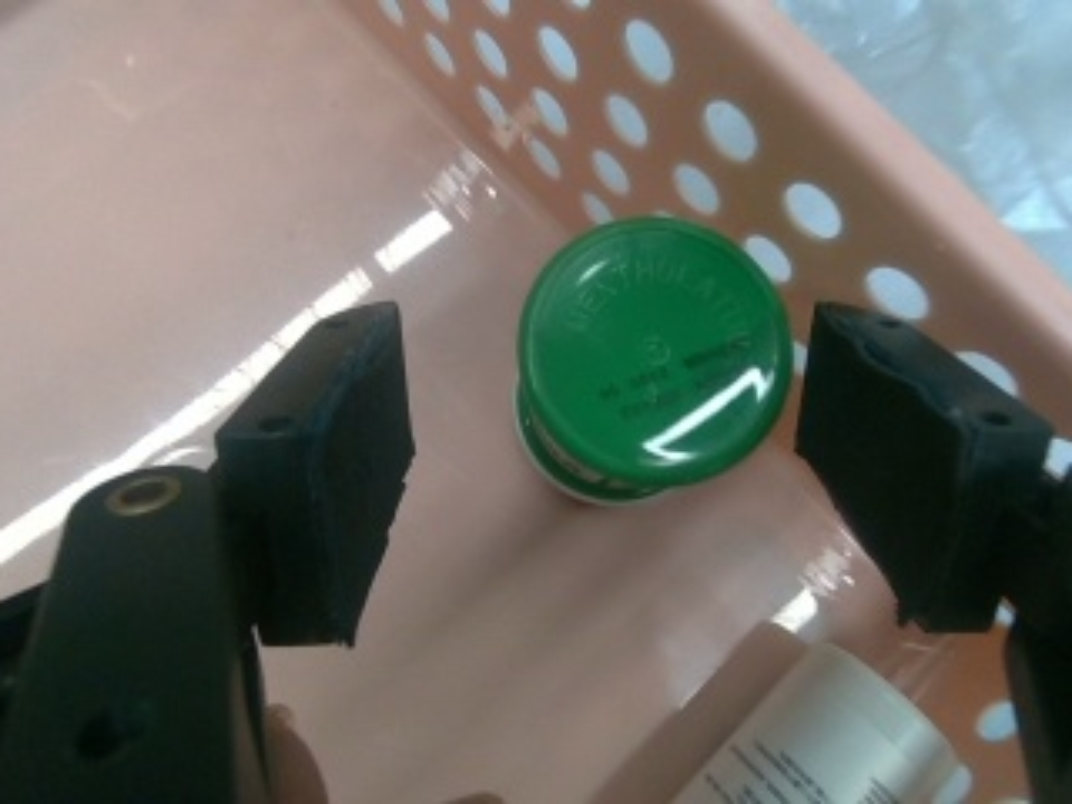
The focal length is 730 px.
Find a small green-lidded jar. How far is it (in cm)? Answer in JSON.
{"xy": [654, 333], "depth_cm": 10.3}
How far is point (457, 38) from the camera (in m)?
0.133
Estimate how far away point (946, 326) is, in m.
0.088
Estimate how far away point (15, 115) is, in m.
0.157
